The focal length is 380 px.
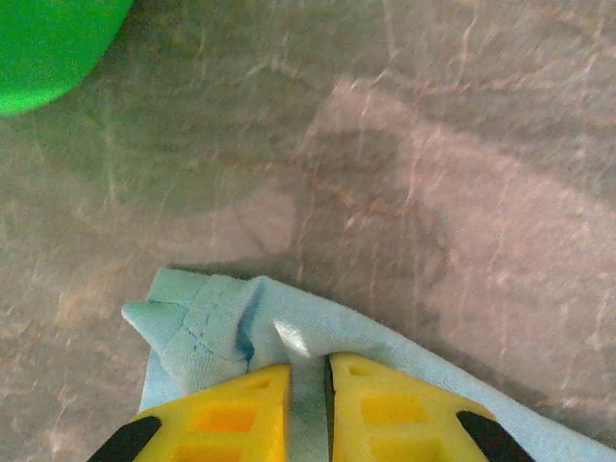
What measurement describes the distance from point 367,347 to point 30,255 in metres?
0.091

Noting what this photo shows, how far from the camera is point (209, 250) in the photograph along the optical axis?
3.75 inches

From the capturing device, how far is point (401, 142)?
8.8 cm

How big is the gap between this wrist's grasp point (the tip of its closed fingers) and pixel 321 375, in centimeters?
0.4

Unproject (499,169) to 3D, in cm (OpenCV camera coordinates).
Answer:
(4.5, -1.4, 8.7)

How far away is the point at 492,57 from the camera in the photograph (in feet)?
0.274

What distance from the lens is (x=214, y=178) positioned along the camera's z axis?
0.303ft

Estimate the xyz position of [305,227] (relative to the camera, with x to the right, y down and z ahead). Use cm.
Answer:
(0.1, -0.1, 9.2)

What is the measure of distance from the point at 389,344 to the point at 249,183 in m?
0.051

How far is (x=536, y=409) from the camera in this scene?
94mm

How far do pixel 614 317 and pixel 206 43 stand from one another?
11.6cm

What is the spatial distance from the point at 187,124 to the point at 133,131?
0.045 feet

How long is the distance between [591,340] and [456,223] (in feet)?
0.144

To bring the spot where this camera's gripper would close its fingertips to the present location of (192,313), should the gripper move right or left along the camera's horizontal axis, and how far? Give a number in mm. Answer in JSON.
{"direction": "left", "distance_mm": 29}

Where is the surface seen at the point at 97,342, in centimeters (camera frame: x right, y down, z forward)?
(-5.5, 3.0, 10.1)

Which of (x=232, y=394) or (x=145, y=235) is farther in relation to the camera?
(x=145, y=235)

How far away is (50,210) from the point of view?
0.097 metres

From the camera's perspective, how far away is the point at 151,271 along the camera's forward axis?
0.097 meters

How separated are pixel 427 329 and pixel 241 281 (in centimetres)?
4.8

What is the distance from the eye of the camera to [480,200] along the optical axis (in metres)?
0.088

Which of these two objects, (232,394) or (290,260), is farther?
(290,260)

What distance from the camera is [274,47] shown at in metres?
0.087

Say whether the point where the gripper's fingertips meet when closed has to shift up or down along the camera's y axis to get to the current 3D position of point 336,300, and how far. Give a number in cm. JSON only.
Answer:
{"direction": "up", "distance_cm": 1.8}

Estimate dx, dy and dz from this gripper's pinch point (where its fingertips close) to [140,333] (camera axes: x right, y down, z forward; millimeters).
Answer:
(-42, -9, 2)

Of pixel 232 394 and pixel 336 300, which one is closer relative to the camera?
pixel 232 394
